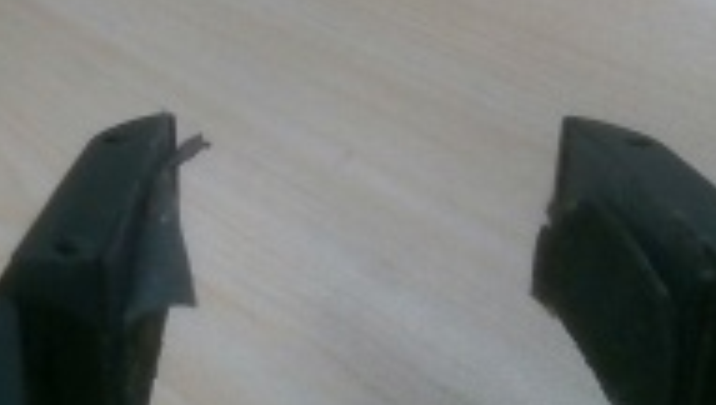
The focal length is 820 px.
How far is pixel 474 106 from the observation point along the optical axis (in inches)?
7.15

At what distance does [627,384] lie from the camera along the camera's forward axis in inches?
3.45

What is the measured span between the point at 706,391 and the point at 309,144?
11.5 cm

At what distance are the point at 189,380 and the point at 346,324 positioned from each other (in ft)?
0.102

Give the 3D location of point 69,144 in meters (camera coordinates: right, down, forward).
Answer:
(-0.068, -0.014, 0.186)

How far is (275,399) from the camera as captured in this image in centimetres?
15.1

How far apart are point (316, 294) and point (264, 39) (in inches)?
2.76

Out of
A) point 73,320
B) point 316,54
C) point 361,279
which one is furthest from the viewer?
point 316,54

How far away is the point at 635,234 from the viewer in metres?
0.085

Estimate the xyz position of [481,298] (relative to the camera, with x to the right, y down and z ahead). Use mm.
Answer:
(23, 18, 158)

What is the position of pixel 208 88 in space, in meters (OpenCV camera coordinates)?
(-0.036, -0.027, 0.191)

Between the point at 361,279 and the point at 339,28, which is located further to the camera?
the point at 339,28

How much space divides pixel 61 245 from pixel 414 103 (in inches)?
4.81

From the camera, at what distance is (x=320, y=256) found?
6.51 inches

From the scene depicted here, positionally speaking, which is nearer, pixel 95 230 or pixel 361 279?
pixel 95 230

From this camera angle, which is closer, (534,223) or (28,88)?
(534,223)

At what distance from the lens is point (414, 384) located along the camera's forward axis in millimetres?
151

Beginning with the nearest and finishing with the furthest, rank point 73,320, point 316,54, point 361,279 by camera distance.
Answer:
1. point 73,320
2. point 361,279
3. point 316,54

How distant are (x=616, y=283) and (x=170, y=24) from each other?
0.148 meters

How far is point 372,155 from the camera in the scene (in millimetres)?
177

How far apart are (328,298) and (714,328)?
94 millimetres

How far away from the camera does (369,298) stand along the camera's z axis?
16.0 centimetres

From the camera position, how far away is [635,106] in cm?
17.8
